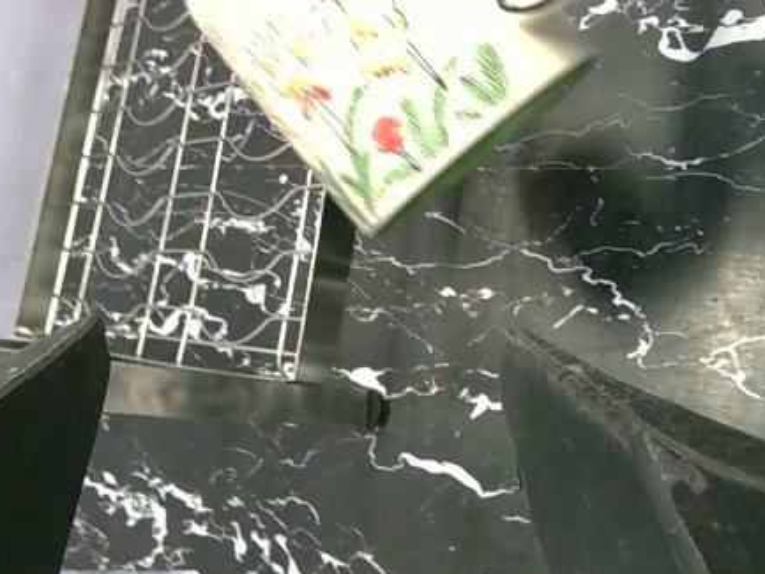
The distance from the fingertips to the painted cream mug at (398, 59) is 3.9 inches.
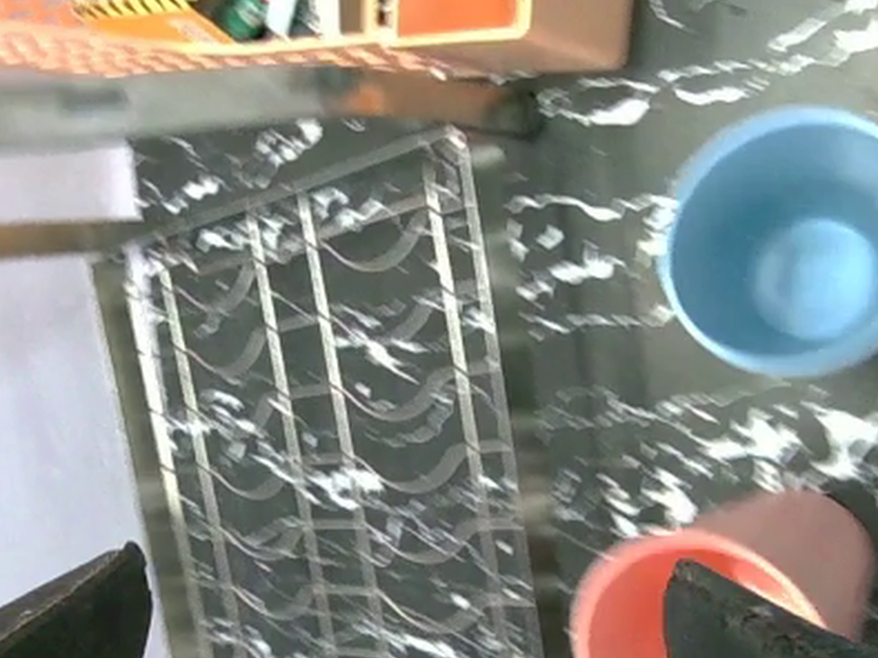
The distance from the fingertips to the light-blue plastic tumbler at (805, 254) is 11.0 inches.
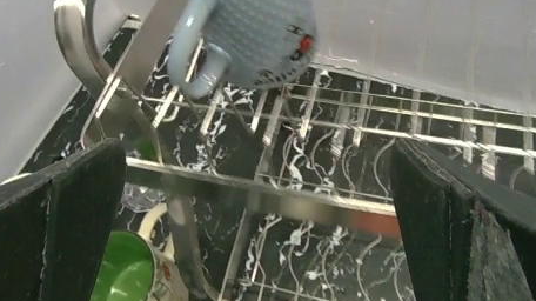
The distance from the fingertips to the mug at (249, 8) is 3.9 inches.
